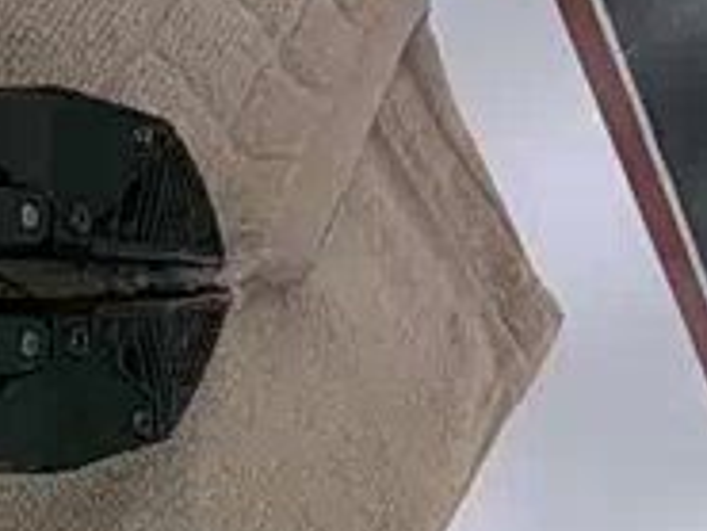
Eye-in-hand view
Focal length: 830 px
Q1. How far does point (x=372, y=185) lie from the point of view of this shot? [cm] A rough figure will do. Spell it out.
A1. twenty-eight centimetres

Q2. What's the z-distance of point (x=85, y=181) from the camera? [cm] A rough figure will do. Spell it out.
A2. sixteen centimetres

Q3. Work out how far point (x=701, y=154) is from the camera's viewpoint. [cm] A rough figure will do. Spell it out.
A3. three hundred thirty-nine centimetres

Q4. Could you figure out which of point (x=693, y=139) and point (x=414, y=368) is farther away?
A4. point (x=693, y=139)

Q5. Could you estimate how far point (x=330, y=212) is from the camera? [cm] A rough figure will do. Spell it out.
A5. twenty-five centimetres

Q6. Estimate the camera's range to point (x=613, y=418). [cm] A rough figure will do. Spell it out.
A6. thirty-nine centimetres

